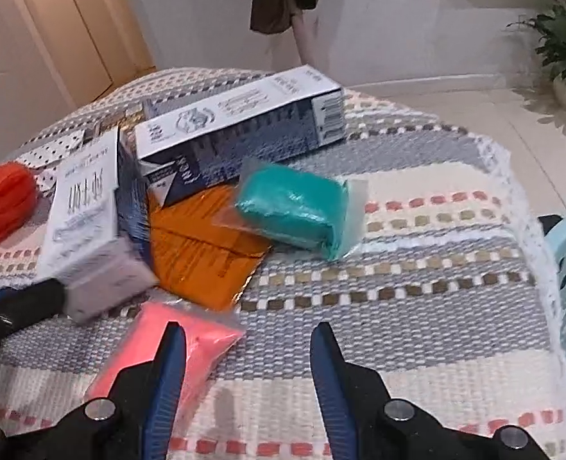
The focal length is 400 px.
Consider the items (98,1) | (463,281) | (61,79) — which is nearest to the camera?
(463,281)

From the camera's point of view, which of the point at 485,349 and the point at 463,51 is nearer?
the point at 485,349

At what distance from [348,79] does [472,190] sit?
1.698 meters

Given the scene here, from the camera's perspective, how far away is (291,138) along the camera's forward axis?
0.246 metres

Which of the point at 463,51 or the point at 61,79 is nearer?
the point at 463,51

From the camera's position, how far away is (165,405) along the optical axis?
0.085 meters

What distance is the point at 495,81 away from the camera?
1623mm

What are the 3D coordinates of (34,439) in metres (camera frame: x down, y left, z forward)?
(0.044, 0.052, 0.063)

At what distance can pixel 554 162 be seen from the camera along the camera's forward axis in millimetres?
1222

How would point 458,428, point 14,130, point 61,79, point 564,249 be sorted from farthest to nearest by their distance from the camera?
point 61,79
point 14,130
point 564,249
point 458,428

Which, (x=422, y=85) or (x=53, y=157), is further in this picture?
(x=422, y=85)

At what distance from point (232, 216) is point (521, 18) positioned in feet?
6.276

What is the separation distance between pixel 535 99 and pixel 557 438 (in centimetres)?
191.1

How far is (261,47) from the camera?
5.414 feet

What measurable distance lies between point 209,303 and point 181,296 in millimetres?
17

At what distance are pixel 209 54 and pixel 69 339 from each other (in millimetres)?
1750

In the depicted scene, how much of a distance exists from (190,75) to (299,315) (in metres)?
0.331

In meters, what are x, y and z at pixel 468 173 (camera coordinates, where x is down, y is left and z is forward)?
(-0.034, -0.112, 0.219)

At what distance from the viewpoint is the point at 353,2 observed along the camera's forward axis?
1.475 metres

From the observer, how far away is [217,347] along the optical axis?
15.7cm

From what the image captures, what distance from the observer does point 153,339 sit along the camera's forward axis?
152 mm

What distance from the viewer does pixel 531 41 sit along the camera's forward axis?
1446mm

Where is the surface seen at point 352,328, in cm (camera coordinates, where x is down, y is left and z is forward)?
(4.3, -3.1, 17.0)
